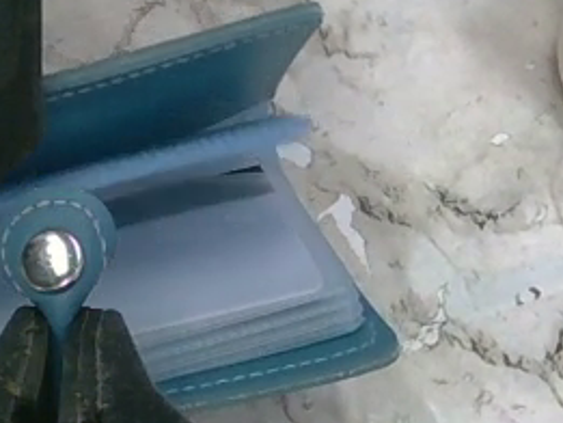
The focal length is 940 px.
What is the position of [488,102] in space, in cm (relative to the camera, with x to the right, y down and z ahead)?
(4.9, -2.7, 24.4)

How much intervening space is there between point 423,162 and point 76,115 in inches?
3.87

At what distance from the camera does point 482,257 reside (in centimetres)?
22.5

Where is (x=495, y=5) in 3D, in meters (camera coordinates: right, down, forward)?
(0.054, -0.054, 0.257)

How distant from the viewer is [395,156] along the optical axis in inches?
9.25

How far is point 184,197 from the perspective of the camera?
0.584 ft

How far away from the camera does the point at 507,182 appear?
9.21 inches

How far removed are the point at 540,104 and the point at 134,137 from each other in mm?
114

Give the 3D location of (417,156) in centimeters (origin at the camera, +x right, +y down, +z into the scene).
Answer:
(3.1, -1.3, 23.5)

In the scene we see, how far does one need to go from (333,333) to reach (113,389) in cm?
6.8

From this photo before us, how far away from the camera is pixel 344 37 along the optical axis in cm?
24.9

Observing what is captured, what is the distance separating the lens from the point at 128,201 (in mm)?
177

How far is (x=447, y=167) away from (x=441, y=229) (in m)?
0.02

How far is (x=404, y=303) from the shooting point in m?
0.22

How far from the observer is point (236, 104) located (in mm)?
178

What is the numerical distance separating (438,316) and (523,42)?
79mm

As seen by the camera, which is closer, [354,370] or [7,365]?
[7,365]

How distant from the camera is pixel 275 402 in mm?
206

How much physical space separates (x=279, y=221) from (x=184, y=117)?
0.03 metres
